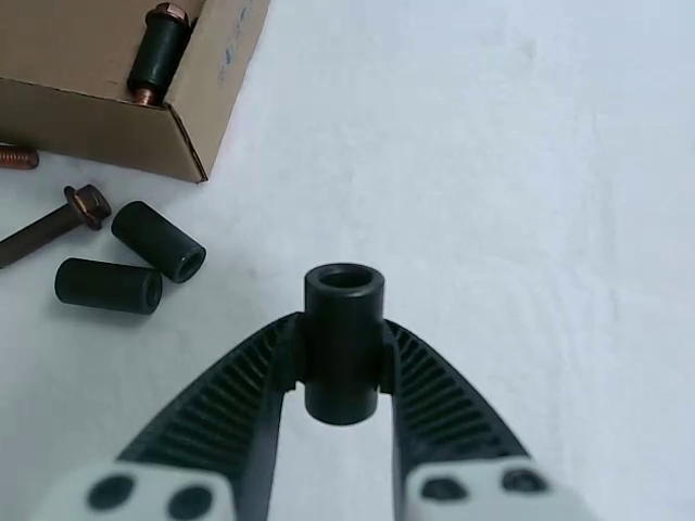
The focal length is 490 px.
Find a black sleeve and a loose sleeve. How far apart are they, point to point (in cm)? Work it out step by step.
Black sleeve: at (342, 294), depth ≈ 11.6 cm
Loose sleeve: at (156, 238), depth ≈ 19.1 cm
Difference in the image plane ≈ 7.6 cm
Depth difference = 19.1 - 11.6 = 7.5 cm
Total distance = sqrt(difference in the image plane^2 + depth difference^2) = sqrt(7.6^2 + 7.5^2) = 10.7 cm
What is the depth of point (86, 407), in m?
0.18
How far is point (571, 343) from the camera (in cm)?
19.9
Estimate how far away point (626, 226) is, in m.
0.22
